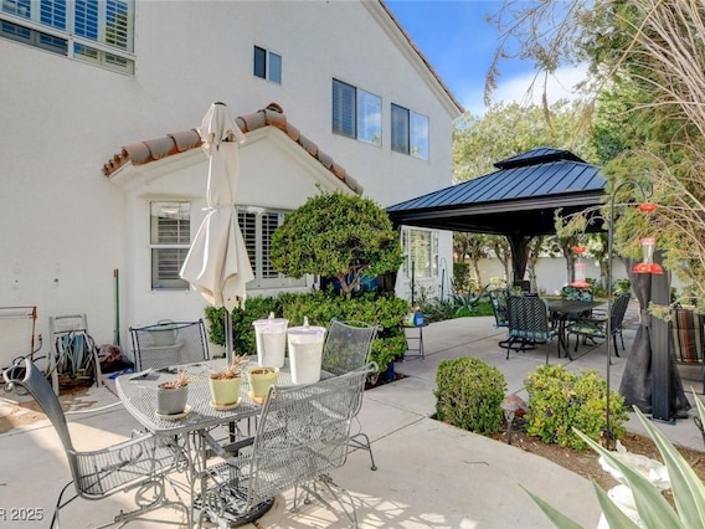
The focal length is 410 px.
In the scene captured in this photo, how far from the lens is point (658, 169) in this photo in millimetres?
3944

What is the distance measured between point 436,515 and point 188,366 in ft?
8.14

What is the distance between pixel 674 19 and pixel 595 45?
1213 mm

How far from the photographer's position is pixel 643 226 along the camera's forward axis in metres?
4.07

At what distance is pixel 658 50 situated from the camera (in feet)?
10.5

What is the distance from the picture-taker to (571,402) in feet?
13.5

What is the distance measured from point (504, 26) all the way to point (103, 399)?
6.51m

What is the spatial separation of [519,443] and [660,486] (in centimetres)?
259

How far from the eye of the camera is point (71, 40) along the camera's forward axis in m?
6.89

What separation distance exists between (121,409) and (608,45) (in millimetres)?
7002

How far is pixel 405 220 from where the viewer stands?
9.22 m

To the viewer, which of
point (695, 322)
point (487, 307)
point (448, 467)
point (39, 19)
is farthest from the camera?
point (487, 307)

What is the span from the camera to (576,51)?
13.6 ft

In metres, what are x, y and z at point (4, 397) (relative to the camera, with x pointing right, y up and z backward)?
(-4.68, -1.80, -5.72)

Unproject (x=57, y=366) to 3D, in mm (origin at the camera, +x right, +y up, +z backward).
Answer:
(-4219, -1469, -6066)

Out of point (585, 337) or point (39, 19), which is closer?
point (39, 19)

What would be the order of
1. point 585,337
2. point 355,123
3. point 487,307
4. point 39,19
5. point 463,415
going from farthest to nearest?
point 487,307 → point 355,123 → point 585,337 → point 39,19 → point 463,415

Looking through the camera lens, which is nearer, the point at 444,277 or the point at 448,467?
the point at 448,467

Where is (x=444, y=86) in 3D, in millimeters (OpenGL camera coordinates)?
(3203, 6154, -14048)

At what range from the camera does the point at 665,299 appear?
4.59m

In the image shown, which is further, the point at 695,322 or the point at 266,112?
the point at 266,112

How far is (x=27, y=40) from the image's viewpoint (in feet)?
21.4

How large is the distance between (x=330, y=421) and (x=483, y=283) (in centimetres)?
2094
